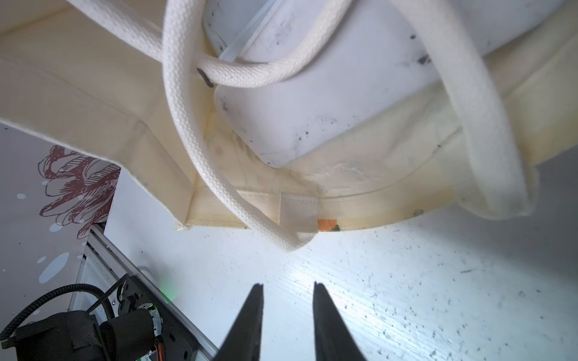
1. Lining up with the canvas bag at (81, 89) — what's the left/right and up/down move for the gripper, in centimeters?
left 10.7 centimetres and up 8.0 centimetres
2. How far forward is the canvas bag at (81, 89), measured from the fingertips along where the gripper points, in centimeters?
4.8 centimetres
